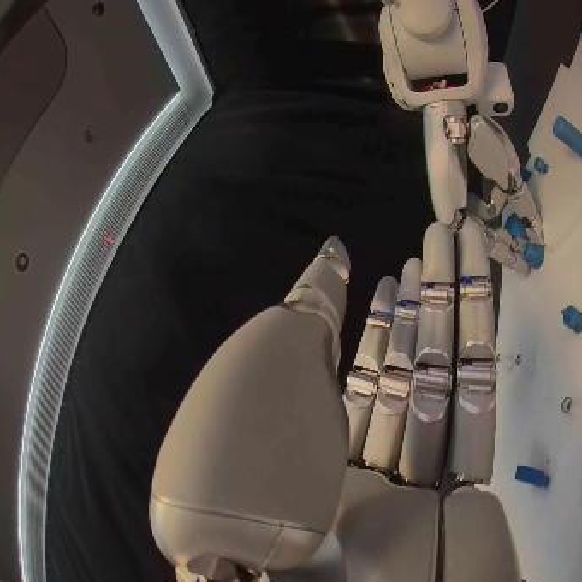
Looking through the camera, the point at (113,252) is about 0.95 metres away.
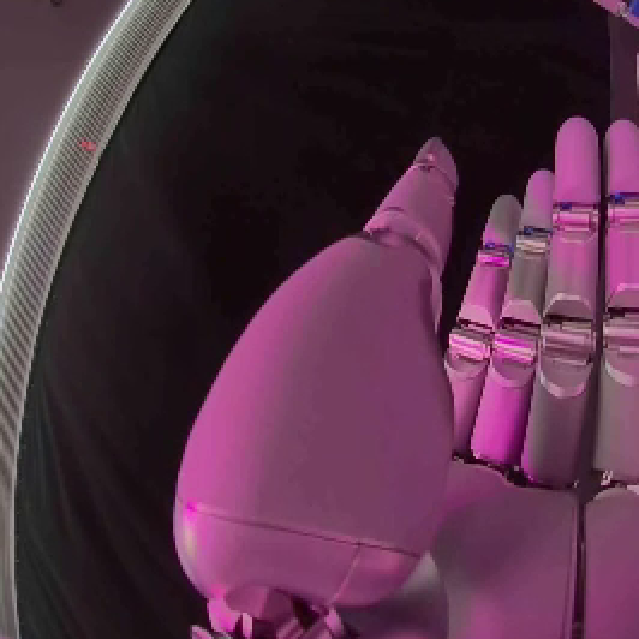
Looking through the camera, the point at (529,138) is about 0.52 metres away.
